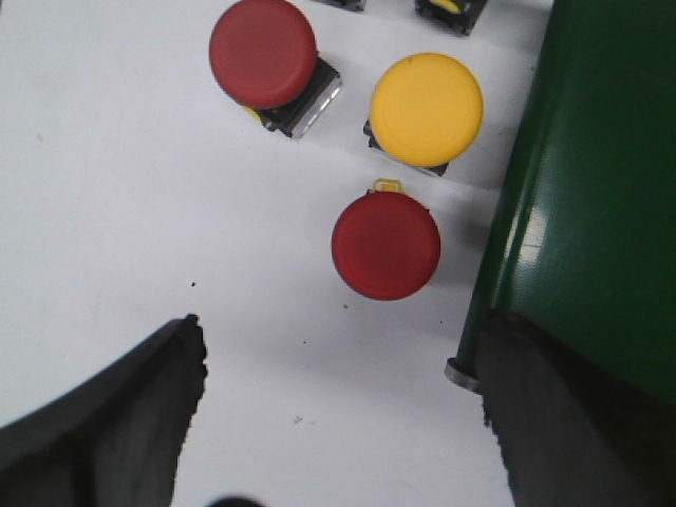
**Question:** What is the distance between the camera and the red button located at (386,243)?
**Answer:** 7.1 inches.

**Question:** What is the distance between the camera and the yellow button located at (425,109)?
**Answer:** 7.0 inches.

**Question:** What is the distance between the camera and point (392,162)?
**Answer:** 10.0 inches.

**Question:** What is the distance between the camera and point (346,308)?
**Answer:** 10.2 inches.

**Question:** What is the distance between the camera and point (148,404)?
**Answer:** 3.6 inches.

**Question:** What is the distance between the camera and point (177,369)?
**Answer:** 4.2 inches.

